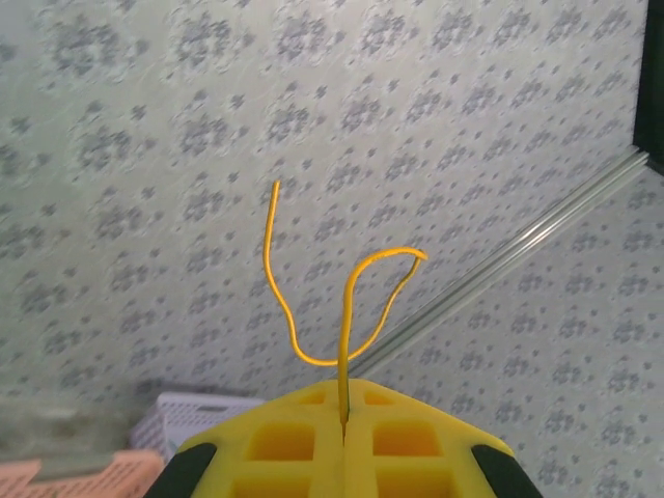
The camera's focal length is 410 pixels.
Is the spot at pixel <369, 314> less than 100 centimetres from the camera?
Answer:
Yes.
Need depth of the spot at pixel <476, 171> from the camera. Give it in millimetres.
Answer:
633 millimetres.
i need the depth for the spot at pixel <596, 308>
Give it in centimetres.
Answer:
76.2 centimetres.
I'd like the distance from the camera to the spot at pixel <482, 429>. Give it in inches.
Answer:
31.0 inches.
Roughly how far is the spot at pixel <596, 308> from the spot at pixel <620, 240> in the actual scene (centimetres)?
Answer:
14.4 centimetres.
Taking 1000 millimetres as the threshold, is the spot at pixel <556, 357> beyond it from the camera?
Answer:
No.
